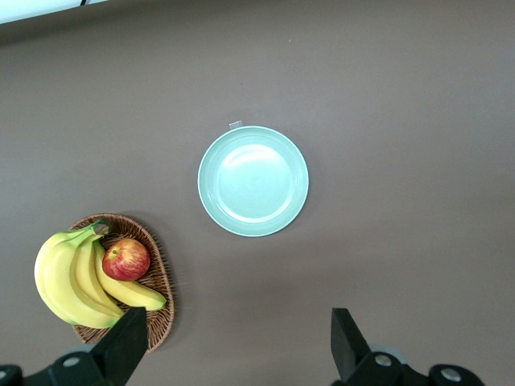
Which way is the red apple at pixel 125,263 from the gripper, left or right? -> left
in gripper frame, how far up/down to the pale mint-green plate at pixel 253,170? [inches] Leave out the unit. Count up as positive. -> 2.9
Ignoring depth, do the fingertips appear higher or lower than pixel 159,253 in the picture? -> lower
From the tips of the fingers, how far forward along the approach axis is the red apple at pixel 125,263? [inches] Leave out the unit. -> 14.2
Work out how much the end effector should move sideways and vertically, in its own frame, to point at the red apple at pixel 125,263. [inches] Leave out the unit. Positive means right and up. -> [-8.6, -3.3]
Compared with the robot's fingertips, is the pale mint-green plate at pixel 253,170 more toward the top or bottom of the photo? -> top
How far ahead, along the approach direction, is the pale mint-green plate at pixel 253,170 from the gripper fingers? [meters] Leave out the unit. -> 0.417
